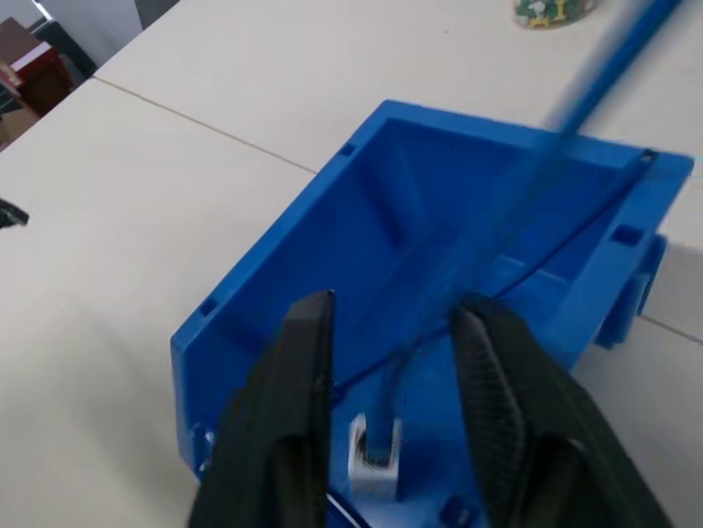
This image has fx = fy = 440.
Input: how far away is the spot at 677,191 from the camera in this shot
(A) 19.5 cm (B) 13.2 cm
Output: (B)
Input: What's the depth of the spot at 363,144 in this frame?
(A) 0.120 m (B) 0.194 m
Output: (B)
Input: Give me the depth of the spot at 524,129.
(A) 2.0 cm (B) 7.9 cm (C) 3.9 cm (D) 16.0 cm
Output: (D)
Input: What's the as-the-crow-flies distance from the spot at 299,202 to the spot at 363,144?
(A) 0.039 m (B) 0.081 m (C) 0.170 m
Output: (A)
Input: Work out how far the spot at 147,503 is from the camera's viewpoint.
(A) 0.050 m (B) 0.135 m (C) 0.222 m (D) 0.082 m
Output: (C)
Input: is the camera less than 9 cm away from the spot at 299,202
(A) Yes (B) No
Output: (B)
